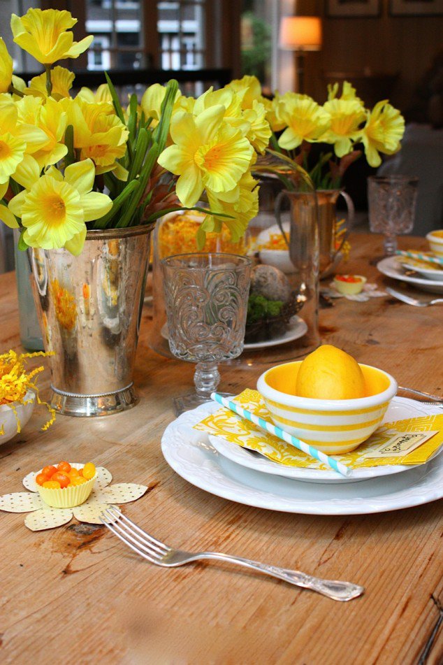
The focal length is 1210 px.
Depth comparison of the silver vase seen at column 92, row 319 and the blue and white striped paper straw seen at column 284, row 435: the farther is the silver vase.
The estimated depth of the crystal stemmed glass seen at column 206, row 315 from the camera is 108.4 centimetres.
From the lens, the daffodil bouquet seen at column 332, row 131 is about 156.7 centimetres away.
